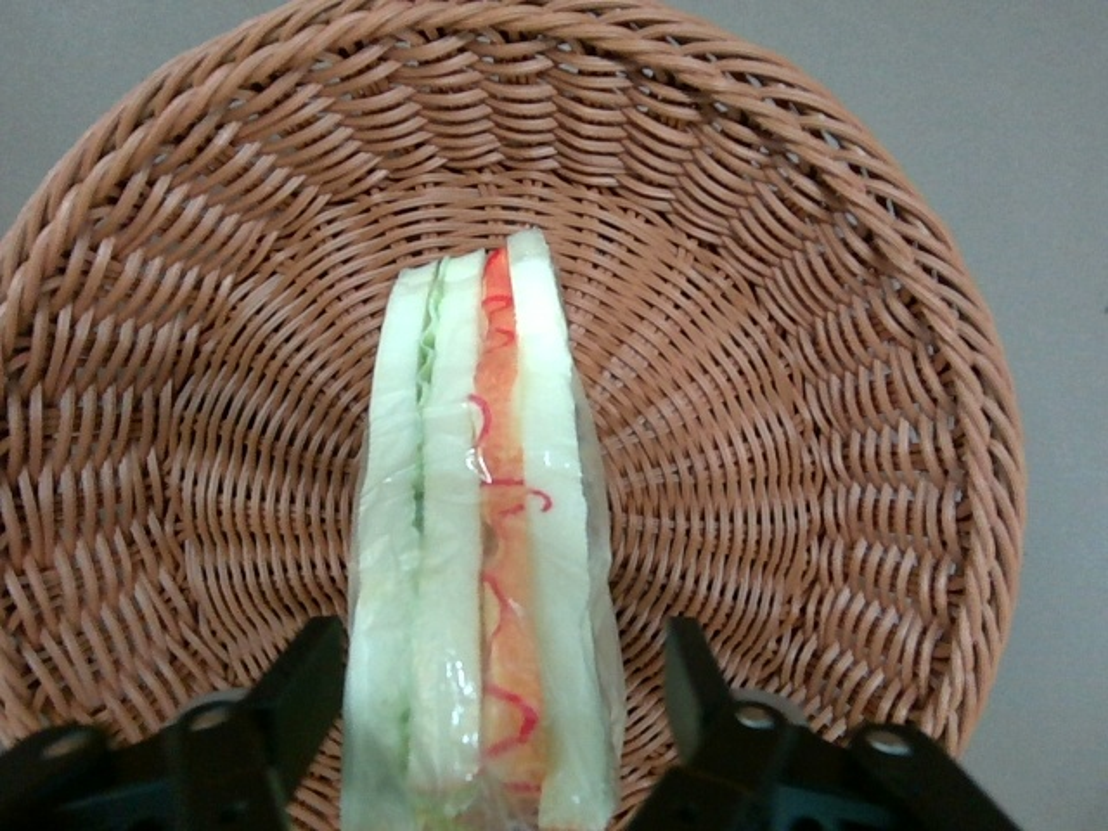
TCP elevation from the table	7.5cm
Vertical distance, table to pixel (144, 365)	2.1cm
